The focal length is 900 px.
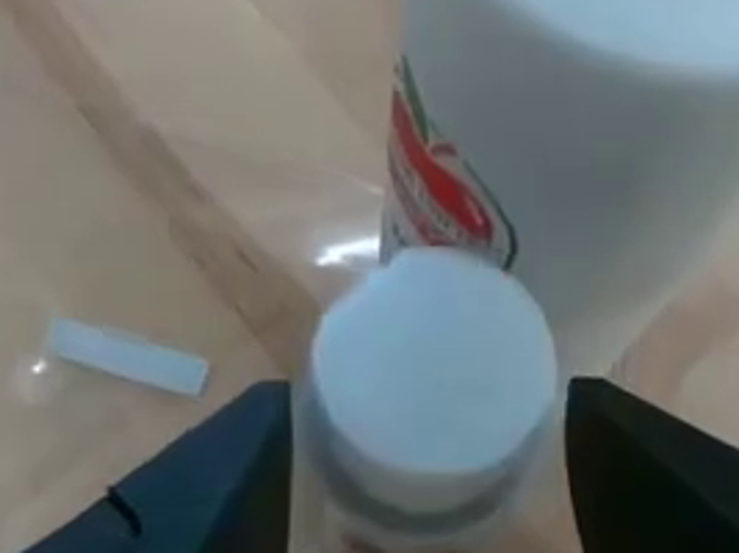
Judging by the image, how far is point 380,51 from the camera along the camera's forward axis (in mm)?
242

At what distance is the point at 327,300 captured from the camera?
8.43 inches

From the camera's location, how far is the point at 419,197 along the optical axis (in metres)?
0.12

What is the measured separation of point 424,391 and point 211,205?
13.5 cm

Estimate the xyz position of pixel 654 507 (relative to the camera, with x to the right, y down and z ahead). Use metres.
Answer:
(0.026, 0.021, 0.084)

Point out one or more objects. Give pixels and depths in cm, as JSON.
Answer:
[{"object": "big white bottle", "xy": [673, 31], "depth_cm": 7.4}, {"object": "small white-capped paint bottle", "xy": [433, 416], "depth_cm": 9.9}]

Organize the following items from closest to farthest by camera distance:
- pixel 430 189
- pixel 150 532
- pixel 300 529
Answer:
pixel 150 532
pixel 430 189
pixel 300 529

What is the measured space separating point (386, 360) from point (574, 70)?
39 mm

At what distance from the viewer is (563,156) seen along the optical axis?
0.292 ft

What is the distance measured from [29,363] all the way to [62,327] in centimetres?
1.1

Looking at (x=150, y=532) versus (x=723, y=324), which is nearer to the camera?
(x=150, y=532)

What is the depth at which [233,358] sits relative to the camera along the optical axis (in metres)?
0.21

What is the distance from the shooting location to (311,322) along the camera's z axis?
21.2 cm

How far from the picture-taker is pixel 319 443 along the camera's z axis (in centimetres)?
10.7

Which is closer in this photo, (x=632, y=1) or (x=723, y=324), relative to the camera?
(x=632, y=1)

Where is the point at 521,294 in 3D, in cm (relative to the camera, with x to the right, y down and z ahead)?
(1.7, 0.2, 10.4)

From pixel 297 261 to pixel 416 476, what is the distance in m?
0.13

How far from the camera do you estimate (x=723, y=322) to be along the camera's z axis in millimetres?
213
